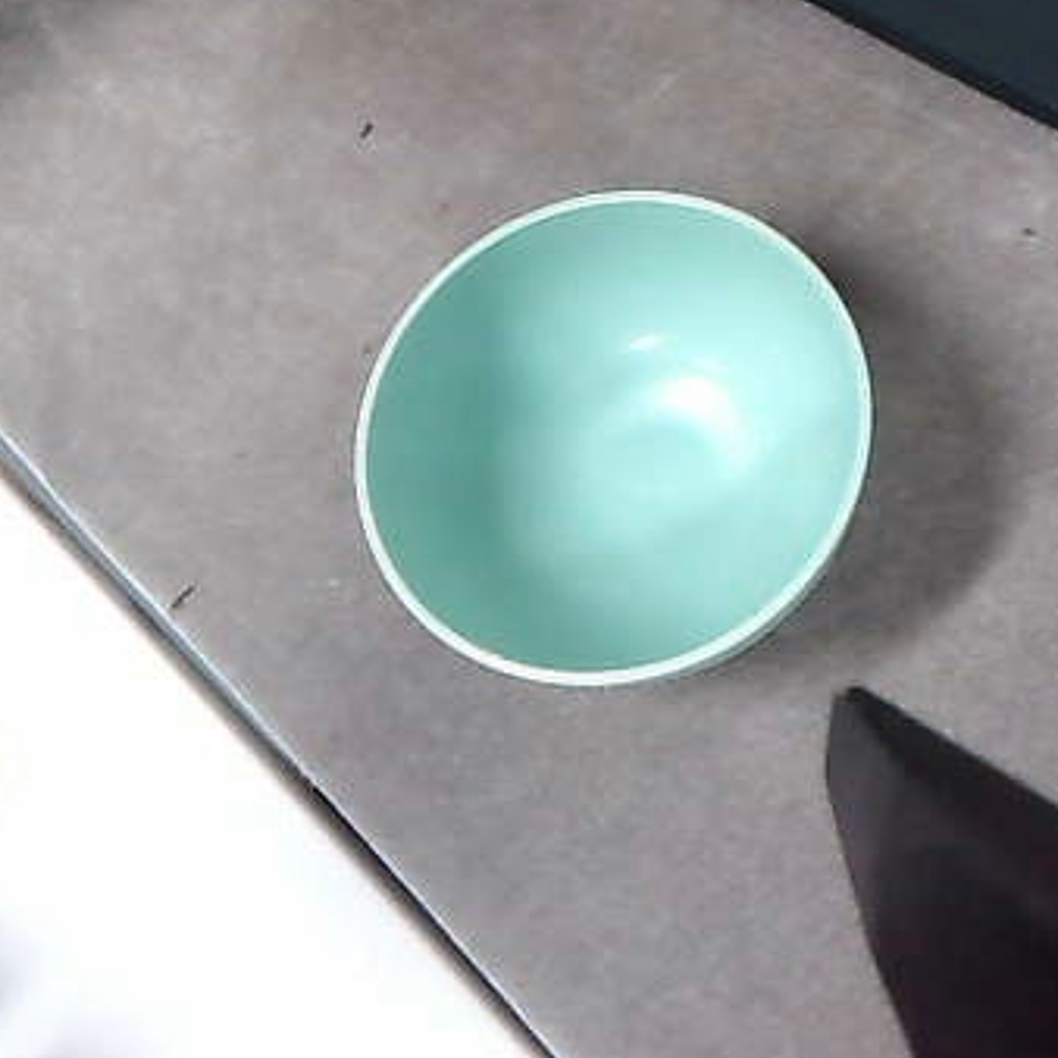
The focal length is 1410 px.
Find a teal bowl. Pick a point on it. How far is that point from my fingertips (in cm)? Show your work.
Where the fingertips would meet: pixel (415, 738), depth ≈ 12.3 cm
Teal bowl: pixel (618, 411), depth ≈ 37.4 cm
Forward = object depth - fingertip depth = 37.4 - 12.3 = 25.1 cm
Right of the fingertips ≈ 5.6 cm
Down from the fingertips ≈ -2.6 cm
Straight-line distance = √(forward² + right² + down²) = √(25.1² + 5.6² + (-2.6)²) = 25.8 cm
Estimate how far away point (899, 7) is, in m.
0.387
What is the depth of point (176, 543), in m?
0.420
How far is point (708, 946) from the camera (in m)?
0.323
